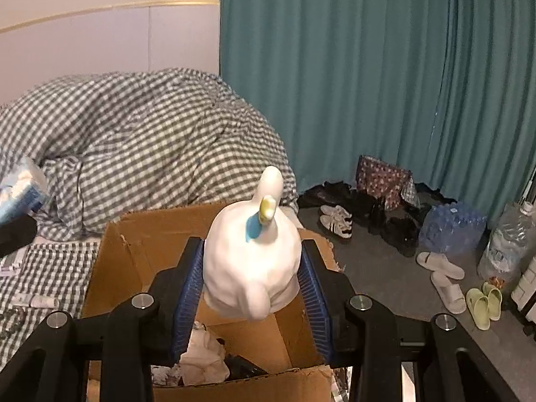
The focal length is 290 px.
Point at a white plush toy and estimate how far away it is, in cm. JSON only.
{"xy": [253, 246], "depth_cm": 9.9}
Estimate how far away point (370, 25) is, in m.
1.466
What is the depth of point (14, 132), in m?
0.462
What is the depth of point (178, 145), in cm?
58.0
